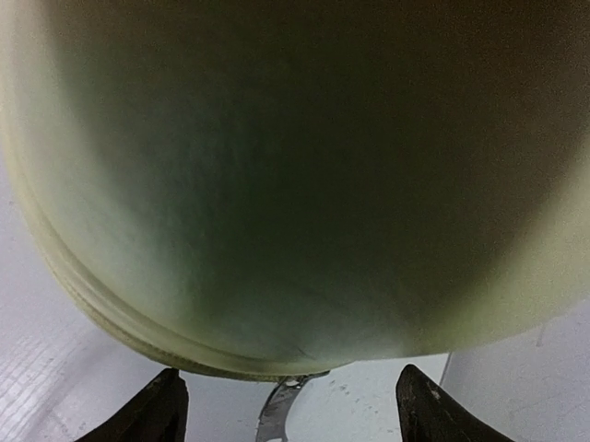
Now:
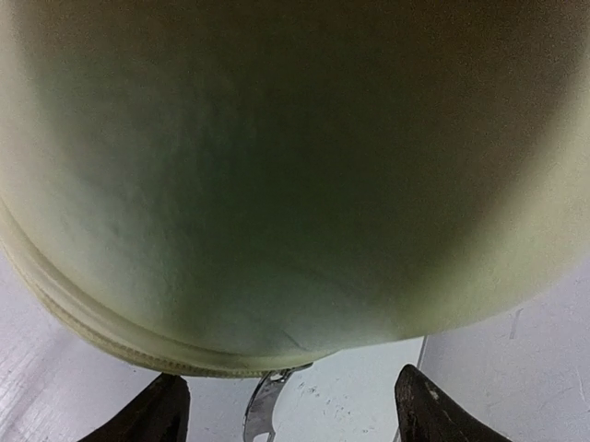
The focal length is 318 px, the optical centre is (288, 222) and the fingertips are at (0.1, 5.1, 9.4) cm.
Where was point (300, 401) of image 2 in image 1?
[316, 407]
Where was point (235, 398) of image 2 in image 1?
[251, 400]
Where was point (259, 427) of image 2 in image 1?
[272, 432]
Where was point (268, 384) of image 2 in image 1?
[284, 389]
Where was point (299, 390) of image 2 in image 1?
[316, 396]
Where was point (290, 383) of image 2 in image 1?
[307, 389]
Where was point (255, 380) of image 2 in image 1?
[271, 385]
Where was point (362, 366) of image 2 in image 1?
[382, 374]
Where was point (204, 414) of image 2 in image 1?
[221, 416]
